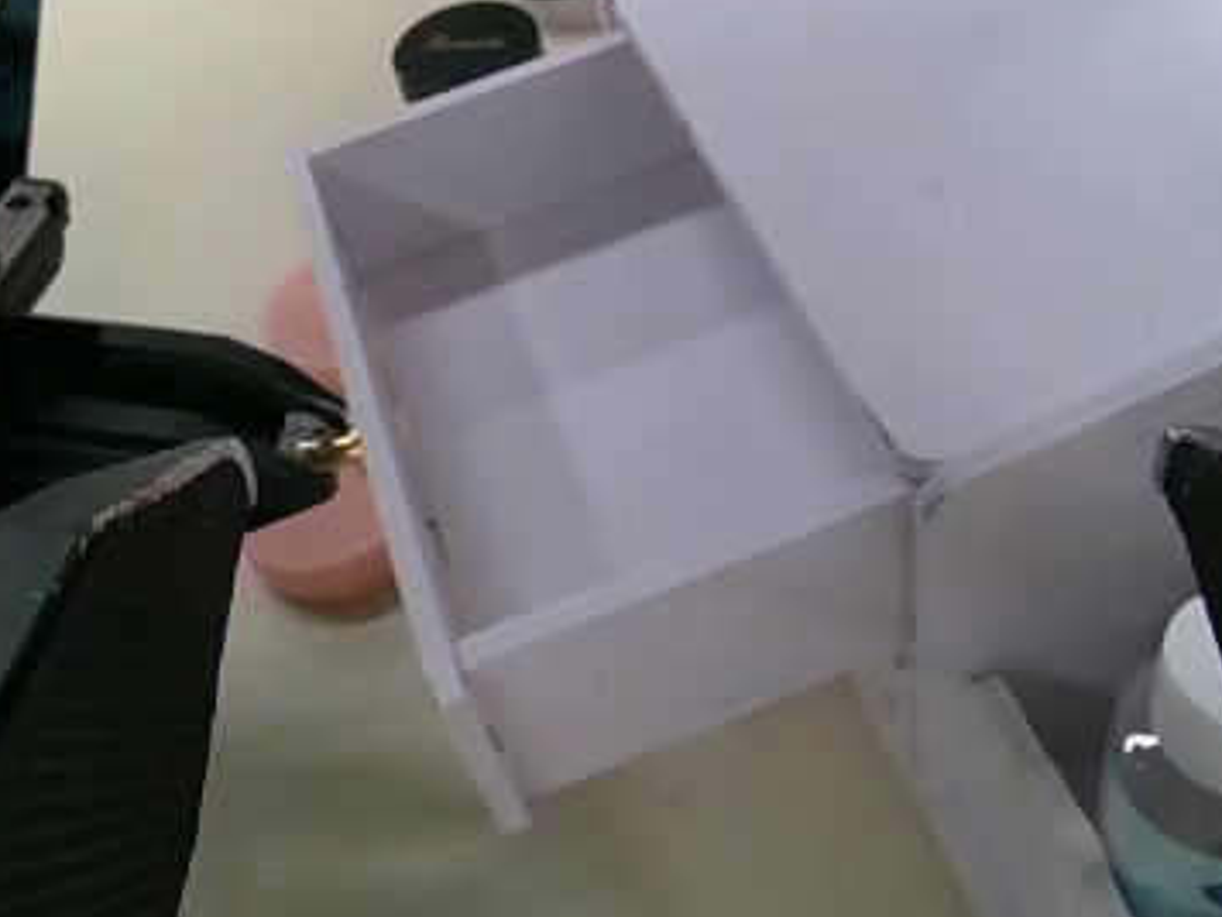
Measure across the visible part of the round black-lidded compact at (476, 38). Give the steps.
Real size: about 5.2 cm
Edge pixels: (395, 68), (534, 17)
Size in the image = sqrt((534 - 395)^2 + (68 - 17)^2) = 148 px
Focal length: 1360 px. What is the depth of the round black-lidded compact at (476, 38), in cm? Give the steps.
Distance = focal length * real size / size in the image = 1360 * 5.2 / 148 = 47.8 cm
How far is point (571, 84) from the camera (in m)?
0.304
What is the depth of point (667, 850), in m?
0.297
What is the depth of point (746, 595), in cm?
21.2
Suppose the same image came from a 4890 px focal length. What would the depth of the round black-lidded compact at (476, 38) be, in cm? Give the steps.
Distance = focal length * real size / size in the image = 4890 * 5.2 / 148 = 171.8 cm
